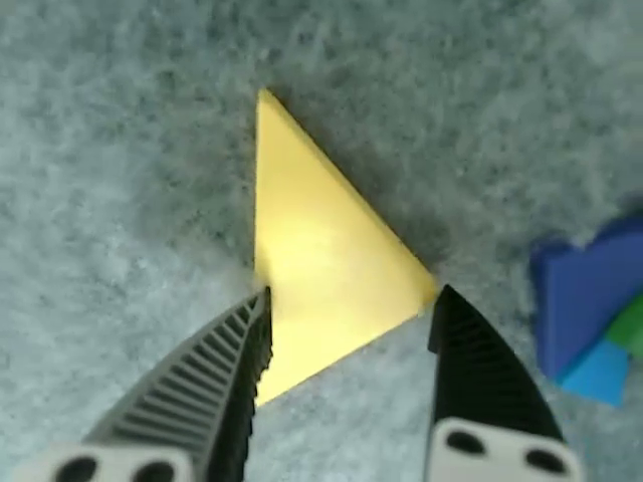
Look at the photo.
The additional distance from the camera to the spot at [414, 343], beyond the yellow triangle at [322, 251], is two centimetres.
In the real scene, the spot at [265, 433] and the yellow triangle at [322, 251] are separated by seven centimetres, point to point.
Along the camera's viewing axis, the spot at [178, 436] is eight centimetres out.
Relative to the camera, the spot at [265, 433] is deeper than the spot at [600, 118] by four centimetres.
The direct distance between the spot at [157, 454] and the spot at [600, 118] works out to thirteen centimetres.
